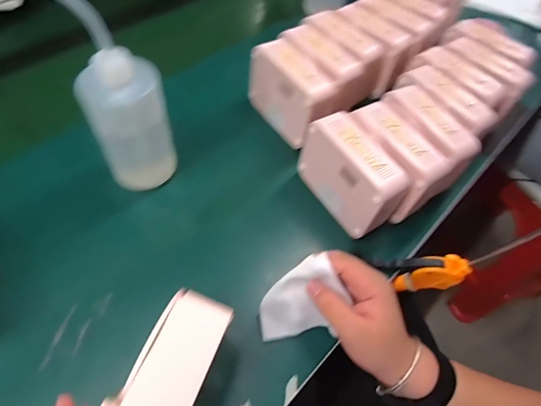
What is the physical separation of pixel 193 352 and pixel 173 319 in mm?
29

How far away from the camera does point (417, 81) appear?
1.513 feet

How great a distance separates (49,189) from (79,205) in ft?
0.209

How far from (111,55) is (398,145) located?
0.997 feet

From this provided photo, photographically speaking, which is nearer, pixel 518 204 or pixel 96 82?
pixel 96 82

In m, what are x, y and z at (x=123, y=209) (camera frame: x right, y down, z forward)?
(-0.179, 0.008, 0.437)

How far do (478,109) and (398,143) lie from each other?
0.422ft

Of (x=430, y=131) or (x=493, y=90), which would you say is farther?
(x=493, y=90)

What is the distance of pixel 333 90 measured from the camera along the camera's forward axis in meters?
0.446

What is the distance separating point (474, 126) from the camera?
42.3 cm

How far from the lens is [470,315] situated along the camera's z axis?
43.29 inches

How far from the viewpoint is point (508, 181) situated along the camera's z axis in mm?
881

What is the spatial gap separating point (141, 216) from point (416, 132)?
337 mm

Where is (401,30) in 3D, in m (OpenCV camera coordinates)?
(0.191, -0.250, 0.522)

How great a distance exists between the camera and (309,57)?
0.471 meters

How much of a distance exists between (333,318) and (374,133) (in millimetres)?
205

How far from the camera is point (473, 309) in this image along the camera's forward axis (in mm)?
1085

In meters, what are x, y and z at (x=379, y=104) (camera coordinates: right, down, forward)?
(0.132, -0.119, 0.433)

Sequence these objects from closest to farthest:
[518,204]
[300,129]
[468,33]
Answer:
[300,129]
[468,33]
[518,204]

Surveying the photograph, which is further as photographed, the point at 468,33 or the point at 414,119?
the point at 468,33

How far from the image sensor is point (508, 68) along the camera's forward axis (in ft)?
1.587

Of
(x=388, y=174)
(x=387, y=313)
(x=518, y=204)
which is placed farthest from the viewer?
(x=518, y=204)

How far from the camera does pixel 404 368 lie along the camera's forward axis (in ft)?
1.090
